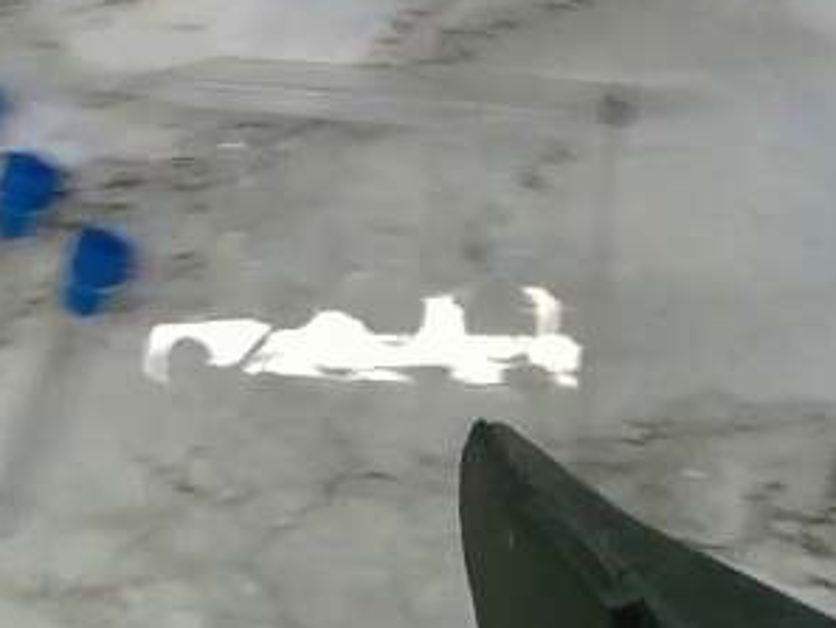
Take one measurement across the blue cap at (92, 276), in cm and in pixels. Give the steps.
Actual size ≈ 2.0 cm
Edge pixels: (74, 315), (114, 234)
Size in pixels = sqrt((114 - 74)^2 + (315 - 234)^2) = 90 px
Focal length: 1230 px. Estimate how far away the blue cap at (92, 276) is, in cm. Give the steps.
Distance = focal length * actual size / size in pixels = 1230 * 2.0 / 90 = 27.3 cm
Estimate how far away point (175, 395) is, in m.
0.27
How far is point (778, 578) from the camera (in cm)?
22.6
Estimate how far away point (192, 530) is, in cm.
28.0
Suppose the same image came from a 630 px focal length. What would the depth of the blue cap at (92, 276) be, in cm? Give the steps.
Distance = focal length * actual size / size in pixels = 630 * 2.0 / 90 = 14.0 cm
